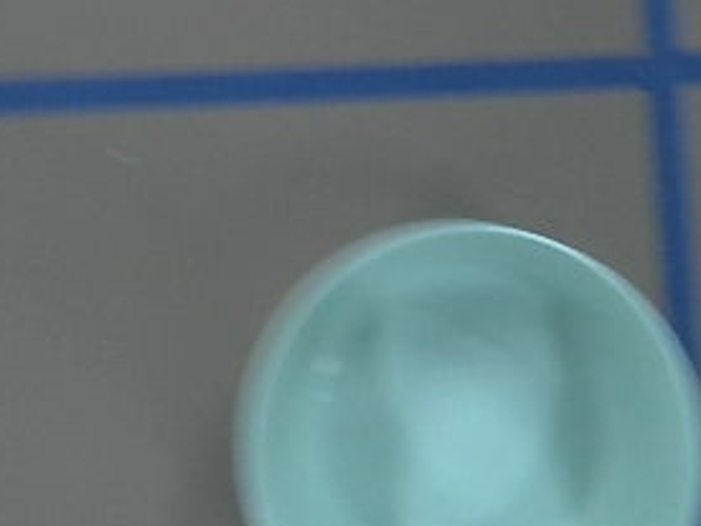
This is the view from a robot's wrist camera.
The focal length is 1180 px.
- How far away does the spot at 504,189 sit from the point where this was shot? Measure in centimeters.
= 36.3
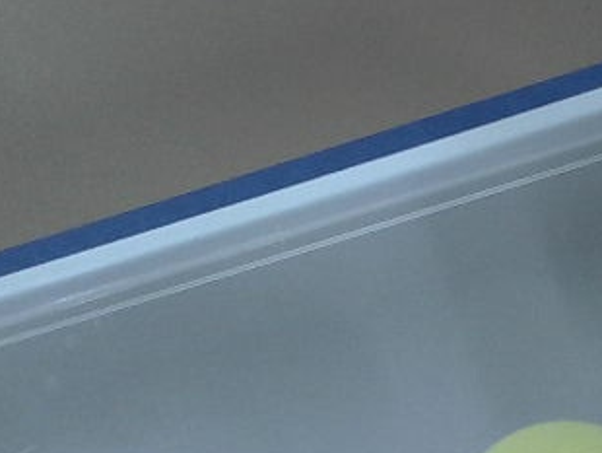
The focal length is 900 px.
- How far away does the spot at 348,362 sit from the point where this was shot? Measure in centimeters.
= 30.0
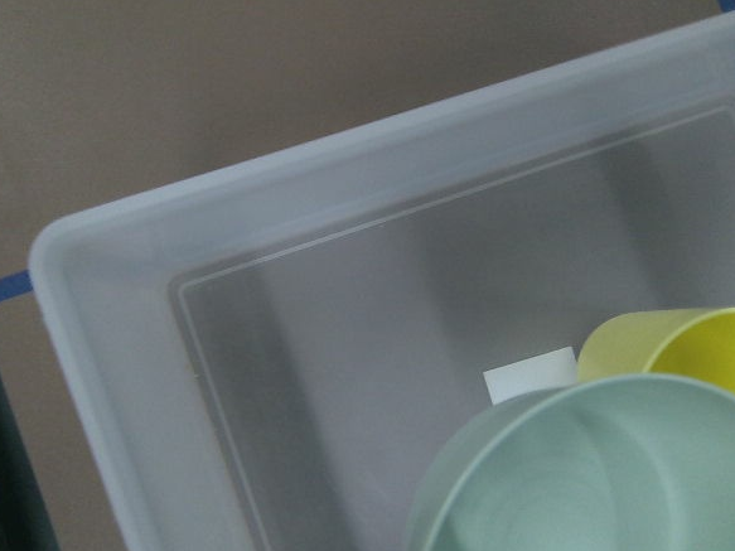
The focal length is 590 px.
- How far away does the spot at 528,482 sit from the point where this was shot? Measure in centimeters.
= 21.5
